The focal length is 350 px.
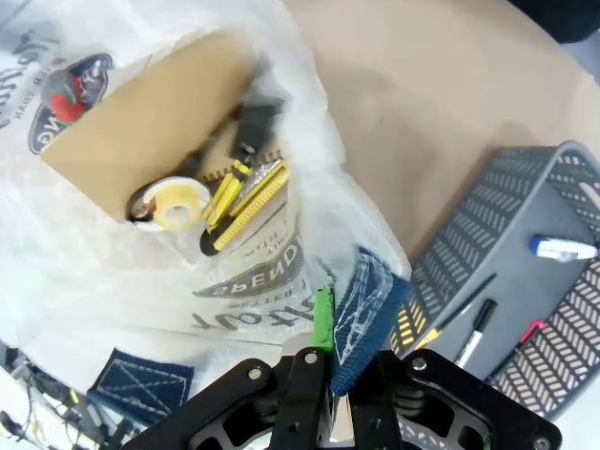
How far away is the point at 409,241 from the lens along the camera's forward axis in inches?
13.97

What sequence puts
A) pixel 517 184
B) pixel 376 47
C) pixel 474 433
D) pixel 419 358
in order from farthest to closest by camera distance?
1. pixel 376 47
2. pixel 517 184
3. pixel 419 358
4. pixel 474 433

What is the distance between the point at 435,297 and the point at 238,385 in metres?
0.22

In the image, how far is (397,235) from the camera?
35.4 cm

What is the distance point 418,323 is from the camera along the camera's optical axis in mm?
268

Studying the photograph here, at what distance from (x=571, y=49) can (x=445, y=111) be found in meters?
0.20

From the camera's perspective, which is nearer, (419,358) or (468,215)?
(419,358)

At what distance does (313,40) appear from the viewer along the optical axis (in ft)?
1.05

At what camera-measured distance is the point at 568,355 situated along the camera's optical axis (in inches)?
10.51

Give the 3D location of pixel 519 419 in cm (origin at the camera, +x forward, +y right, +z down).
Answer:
(6.6, 5.6, 4.9)

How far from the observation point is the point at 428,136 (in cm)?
33.0

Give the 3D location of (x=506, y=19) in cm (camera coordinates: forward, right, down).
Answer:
(29.1, 22.9, -23.2)

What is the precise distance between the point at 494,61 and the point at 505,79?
2.3 centimetres

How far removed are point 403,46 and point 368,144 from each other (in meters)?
0.11

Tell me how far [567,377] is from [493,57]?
34.3 centimetres

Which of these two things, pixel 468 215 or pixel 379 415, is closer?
pixel 379 415

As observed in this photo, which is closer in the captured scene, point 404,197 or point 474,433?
point 474,433

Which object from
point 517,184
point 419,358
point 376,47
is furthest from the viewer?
point 376,47

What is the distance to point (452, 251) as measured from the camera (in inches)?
11.47

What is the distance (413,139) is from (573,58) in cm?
24.7

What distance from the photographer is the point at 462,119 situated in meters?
0.32

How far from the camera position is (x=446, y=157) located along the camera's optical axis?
1.092 ft

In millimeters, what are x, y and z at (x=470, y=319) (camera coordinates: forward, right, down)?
(355, 196, 109)
